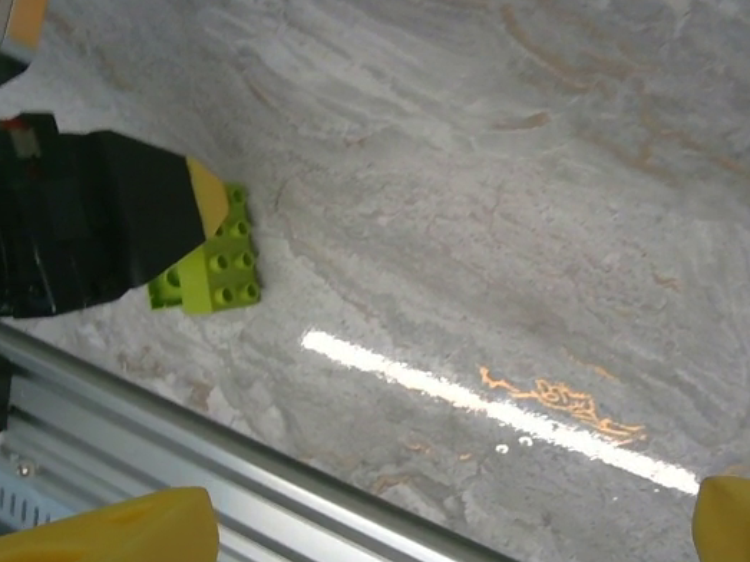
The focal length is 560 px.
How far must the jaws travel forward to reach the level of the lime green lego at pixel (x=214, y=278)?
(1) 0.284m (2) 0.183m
(2) 0.183m
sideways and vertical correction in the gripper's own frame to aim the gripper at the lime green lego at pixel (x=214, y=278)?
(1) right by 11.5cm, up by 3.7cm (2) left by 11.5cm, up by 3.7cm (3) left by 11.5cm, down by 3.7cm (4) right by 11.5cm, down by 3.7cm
(3) left by 11.5cm, down by 3.7cm
